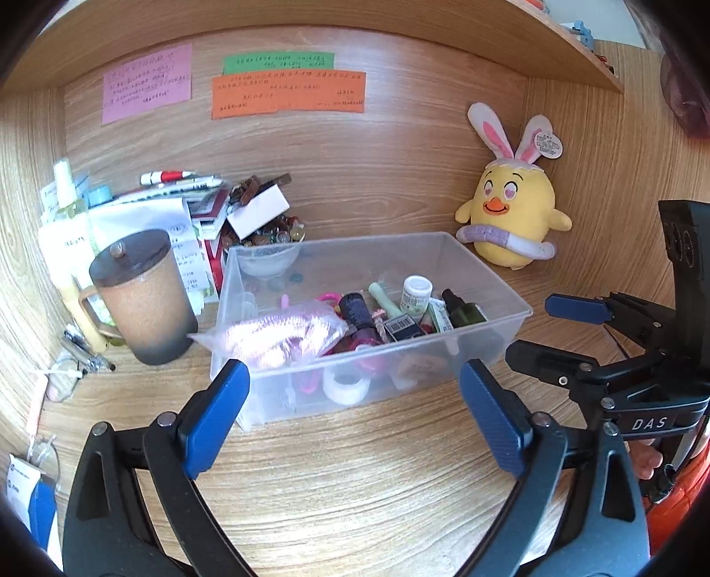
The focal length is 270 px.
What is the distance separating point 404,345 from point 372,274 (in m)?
0.165

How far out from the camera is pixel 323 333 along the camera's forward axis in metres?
0.147

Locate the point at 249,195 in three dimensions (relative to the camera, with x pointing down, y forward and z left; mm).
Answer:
(-102, 276, 118)

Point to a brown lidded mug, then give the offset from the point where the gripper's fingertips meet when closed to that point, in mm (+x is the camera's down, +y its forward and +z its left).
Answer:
(142, 298), offset (-26, 46, 176)

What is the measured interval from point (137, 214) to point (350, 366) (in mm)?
238

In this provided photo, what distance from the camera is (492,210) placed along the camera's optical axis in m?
0.365

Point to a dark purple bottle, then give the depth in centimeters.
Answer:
(355,310), 25.5 centimeters

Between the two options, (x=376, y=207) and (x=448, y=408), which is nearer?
(x=448, y=408)

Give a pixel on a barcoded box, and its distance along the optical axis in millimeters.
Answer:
[403,329], 246 millimeters

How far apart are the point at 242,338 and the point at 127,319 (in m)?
0.146

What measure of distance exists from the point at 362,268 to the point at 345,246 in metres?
0.039

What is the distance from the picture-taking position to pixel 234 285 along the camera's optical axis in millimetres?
233

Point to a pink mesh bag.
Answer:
(284, 333)

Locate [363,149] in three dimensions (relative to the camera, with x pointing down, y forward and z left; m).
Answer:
(-0.200, 0.361, -0.012)

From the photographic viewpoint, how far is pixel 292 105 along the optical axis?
0.296 metres

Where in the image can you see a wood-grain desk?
(355, 478)

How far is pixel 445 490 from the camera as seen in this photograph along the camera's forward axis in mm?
149

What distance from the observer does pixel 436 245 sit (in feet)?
1.076

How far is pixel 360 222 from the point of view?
16.82 inches

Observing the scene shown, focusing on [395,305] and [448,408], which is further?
[395,305]

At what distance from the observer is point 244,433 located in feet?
0.593

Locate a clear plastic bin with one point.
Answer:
(484, 318)

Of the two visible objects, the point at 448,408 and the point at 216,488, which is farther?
the point at 448,408
